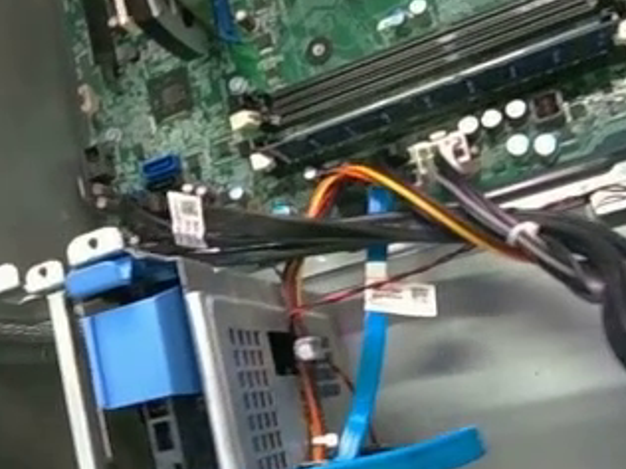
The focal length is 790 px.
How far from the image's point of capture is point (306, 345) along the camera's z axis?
277 millimetres

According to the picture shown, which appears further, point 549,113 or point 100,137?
point 100,137

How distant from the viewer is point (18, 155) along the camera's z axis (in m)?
0.320

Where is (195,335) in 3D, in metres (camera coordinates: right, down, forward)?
(-0.032, 0.028, 0.213)

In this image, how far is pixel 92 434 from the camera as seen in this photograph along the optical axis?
210 millimetres

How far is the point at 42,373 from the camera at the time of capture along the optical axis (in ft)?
0.987

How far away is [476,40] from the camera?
329 mm

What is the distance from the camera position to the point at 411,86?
0.341 meters

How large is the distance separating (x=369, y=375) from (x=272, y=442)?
0.176 feet

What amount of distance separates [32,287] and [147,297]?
33 millimetres

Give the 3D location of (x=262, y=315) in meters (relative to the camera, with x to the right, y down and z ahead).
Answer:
(-0.017, 0.027, 0.264)

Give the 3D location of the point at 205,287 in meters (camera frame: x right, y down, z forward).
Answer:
(-0.032, 0.016, 0.229)

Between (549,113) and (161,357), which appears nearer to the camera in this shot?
(161,357)

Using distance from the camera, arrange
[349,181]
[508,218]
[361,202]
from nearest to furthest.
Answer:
1. [508,218]
2. [349,181]
3. [361,202]

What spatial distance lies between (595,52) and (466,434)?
0.592 ft

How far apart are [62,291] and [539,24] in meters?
0.211

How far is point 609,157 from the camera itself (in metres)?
0.324

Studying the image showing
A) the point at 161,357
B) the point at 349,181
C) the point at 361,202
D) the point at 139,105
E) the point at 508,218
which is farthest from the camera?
the point at 139,105

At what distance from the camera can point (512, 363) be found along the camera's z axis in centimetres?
33.3

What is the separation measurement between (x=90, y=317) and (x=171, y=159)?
0.167 meters

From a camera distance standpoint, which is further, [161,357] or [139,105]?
[139,105]

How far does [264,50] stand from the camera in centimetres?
36.7

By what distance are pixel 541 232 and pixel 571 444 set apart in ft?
0.345
